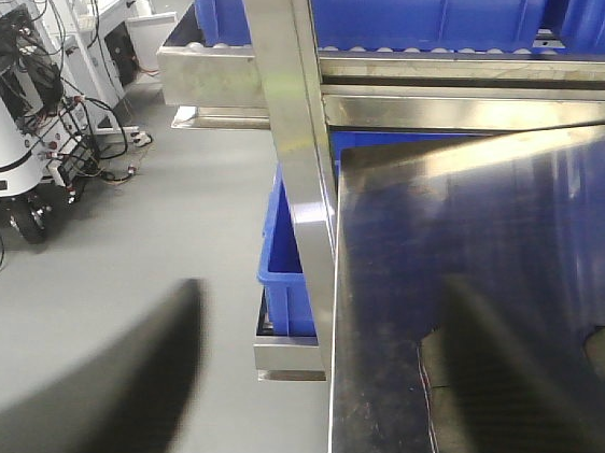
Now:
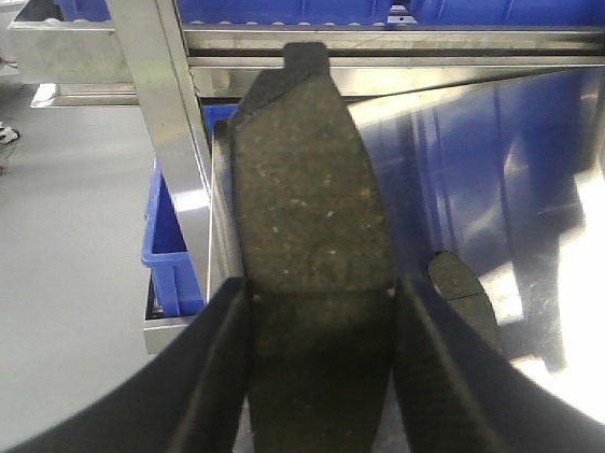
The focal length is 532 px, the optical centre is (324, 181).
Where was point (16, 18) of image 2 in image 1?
[164, 43]
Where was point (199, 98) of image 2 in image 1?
[329, 126]
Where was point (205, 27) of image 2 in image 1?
[339, 54]
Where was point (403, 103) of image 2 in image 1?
[549, 140]
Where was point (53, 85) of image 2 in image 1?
[193, 108]
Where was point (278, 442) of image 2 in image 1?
out of view
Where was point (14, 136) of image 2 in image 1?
[147, 140]
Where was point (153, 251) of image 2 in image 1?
[269, 269]
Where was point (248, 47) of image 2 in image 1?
[381, 75]
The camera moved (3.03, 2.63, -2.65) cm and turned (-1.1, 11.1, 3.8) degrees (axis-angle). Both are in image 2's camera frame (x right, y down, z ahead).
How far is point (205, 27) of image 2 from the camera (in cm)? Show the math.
Match in image 1: (339, 54)
Lens distortion: small
With the camera's turn undone = (339, 54) rotated by (1.1, -11.1, -3.8) degrees = (226, 44)
Shift in x = 226 - 205 = 21 px
Pixels from centre = 226 - 324 = -98 px
Depth = (focal length · move right - pixels from centre · move ahead) / shift = (532 · 3.03 - (-98) · (-2.65)) / 21 = (1611.96 - 259.7) / 21 = 1352.26 / 21 = 64.4 cm
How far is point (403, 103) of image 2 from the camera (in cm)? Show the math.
Match in image 1: (549, 140)
Lens distortion: small
With the camera's turn undone = (549, 140) rotated by (1.1, -11.1, -3.8) degrees = (432, 122)
Shift in x = 432 - 403 = 29 px
Pixels from centre = 432 - 324 = 108 px
Depth = (focal length · move right - pixels from centre · move ahead) / shift = (532 · 3.03 - 108 · (-2.65)) / 29 = (1611.96 - (-286.2)) / 29 = 1898.16 / 29 = 65.5 cm
